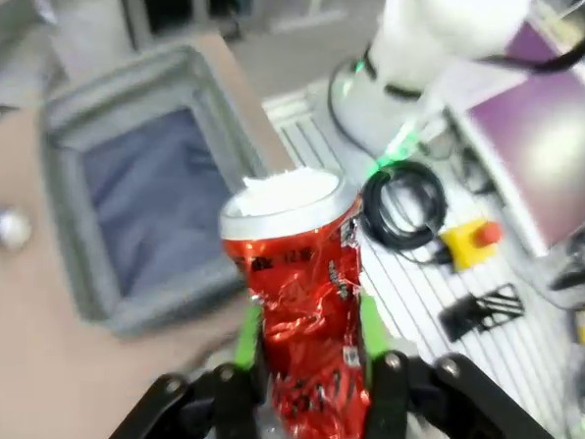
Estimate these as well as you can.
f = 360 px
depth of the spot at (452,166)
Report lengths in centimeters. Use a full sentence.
From where the picture was taken, the spot at (452,166) is about 63.1 cm away.
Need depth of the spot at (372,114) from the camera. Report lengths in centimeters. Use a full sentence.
The estimated depth of the spot at (372,114) from the camera is 55.4 cm.
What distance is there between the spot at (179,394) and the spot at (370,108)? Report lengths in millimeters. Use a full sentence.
The vector from the spot at (179,394) to the spot at (370,108) has a length of 531 mm.
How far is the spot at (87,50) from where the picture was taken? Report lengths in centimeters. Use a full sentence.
The spot at (87,50) lies at roughly 128.2 cm from the camera.
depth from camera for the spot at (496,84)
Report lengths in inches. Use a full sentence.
The z-distance from the camera to the spot at (496,84) is 24.9 in.
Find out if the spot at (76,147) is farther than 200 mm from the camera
yes
